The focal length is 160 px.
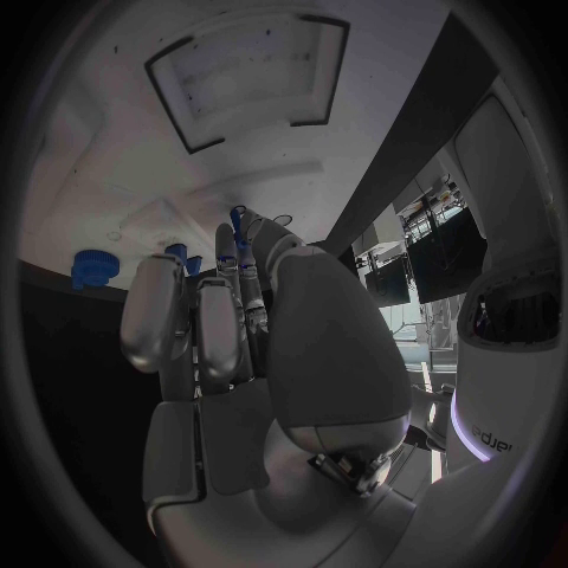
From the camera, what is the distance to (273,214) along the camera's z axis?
151mm

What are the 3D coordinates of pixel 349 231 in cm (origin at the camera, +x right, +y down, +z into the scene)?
(12.9, -7.7, 27.4)

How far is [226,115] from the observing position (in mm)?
48

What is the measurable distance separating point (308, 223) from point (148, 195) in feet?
0.559

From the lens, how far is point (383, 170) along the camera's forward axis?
0.426 ft

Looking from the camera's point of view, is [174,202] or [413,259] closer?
[174,202]

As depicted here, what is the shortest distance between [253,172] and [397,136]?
4.75 inches

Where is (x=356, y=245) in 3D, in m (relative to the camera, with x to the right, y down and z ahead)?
(0.850, -0.331, 1.626)

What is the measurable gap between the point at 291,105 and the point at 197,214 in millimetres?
101

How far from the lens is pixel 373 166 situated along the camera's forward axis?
12.3cm

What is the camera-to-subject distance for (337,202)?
16.8 centimetres

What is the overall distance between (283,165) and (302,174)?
0.016 metres

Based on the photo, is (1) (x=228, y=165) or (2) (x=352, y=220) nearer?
(1) (x=228, y=165)

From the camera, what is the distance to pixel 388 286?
1.464 meters

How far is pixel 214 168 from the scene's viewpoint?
9.1 cm

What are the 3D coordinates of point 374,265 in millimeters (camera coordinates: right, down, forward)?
(1026, -150, 1549)

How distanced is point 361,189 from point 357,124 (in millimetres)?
90

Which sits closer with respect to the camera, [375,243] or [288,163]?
[288,163]

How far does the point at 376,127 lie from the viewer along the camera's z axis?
0.080 m

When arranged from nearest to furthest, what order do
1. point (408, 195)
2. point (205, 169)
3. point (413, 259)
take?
1. point (205, 169)
2. point (408, 195)
3. point (413, 259)

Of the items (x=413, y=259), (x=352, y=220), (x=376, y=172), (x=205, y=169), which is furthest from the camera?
(x=413, y=259)

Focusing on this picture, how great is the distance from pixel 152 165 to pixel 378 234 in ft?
5.475

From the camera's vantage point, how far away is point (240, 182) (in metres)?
0.105
